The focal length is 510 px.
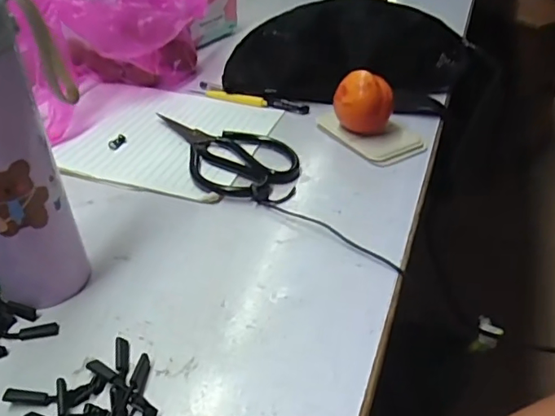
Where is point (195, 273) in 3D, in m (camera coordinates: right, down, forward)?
(-0.062, 0.050, 0.378)

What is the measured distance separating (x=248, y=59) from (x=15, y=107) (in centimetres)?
35.2

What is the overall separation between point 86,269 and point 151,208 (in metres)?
0.096

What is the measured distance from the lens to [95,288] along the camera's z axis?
1.192ft

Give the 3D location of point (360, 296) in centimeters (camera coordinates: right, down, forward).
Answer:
(5.8, 6.3, 35.9)

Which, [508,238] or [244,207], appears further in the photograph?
[508,238]

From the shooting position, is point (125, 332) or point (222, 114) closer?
point (125, 332)

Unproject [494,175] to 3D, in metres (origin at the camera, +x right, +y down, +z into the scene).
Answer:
(0.811, -0.119, 1.973)

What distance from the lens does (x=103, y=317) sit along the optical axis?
34.0 cm

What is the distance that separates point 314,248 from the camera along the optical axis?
400 millimetres

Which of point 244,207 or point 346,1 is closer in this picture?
point 244,207

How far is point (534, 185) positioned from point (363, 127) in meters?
1.755

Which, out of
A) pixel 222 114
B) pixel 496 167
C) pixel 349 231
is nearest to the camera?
pixel 349 231

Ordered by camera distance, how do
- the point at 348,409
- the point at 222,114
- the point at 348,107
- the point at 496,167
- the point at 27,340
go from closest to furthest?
the point at 348,409
the point at 27,340
the point at 348,107
the point at 222,114
the point at 496,167

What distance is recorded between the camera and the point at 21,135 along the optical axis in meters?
0.299

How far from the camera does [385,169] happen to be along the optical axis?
1.604 feet

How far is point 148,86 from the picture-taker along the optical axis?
2.041 ft

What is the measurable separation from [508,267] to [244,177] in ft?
5.775

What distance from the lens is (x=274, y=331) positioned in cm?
33.3

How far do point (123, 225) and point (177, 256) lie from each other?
62 millimetres

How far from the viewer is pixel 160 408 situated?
0.939 ft

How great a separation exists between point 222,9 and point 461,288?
1556 mm

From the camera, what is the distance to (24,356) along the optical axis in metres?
0.316
